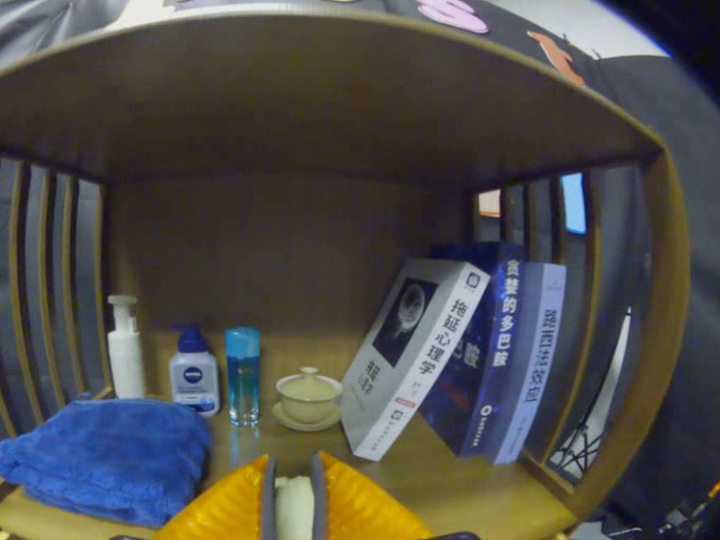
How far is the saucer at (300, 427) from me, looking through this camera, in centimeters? 34.9 cm.
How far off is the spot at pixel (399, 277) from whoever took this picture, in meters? 0.468 m.
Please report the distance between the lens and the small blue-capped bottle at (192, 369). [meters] 0.354 m.
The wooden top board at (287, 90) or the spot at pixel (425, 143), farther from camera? The spot at pixel (425, 143).
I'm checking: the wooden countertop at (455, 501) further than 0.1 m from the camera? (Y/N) Y.
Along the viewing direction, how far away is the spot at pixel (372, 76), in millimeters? 190 mm.
